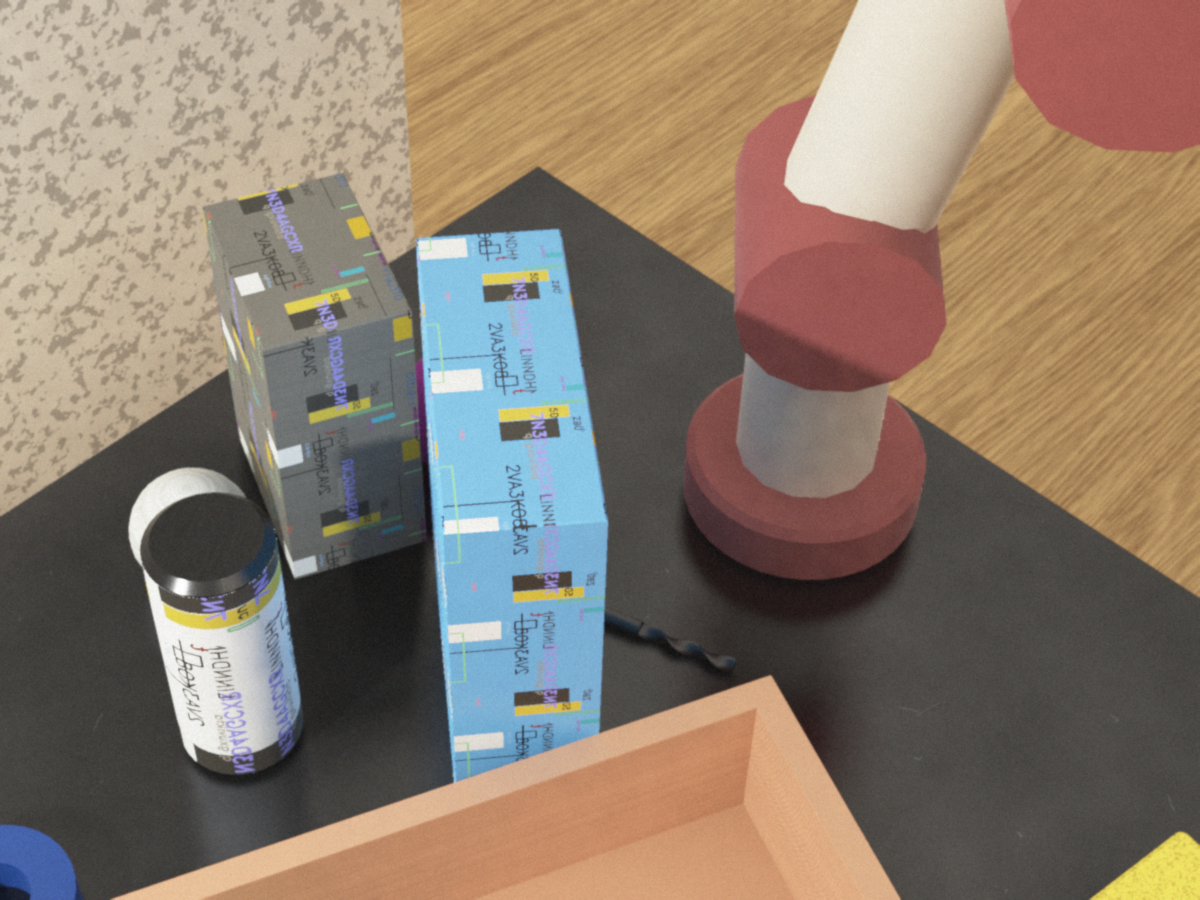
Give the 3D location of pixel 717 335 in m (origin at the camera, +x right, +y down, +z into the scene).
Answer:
(0.062, -0.060, 1.066)

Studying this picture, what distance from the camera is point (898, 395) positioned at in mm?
2001

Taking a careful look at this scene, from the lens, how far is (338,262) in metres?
0.87

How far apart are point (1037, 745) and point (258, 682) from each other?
0.34 metres

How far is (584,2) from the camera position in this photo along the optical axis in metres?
2.42

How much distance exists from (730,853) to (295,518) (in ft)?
0.81

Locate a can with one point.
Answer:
(224, 631)

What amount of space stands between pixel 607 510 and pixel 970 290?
119.8 cm

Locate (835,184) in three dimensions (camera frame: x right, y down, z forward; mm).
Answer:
(94, -107, 814)

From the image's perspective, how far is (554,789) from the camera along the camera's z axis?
31.53 inches

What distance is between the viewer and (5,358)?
1.10 meters

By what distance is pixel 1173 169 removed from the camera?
7.352ft

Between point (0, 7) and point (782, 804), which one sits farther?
point (0, 7)

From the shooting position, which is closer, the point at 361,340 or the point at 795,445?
the point at 361,340

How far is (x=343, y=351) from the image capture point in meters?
0.85

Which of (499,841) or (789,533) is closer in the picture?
(499,841)

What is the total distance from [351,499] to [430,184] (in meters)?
1.31

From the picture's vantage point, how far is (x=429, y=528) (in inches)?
38.34
